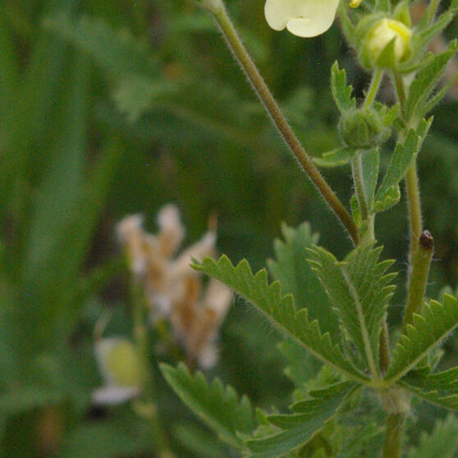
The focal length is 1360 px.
Jaw opening for the hairy green stem located at 416,232? Approx. 0.2 cm
Please estimate the real-world length of the side stem located at 276,113, taking its longest visible dimension. Approx. 3.5 cm
How far from the side stem located at 276,113 is the hairy green stem located at 416,232? Approx. 2.4 cm
Depth reading at the hairy green stem located at 416,232? Approx. 17.3 cm
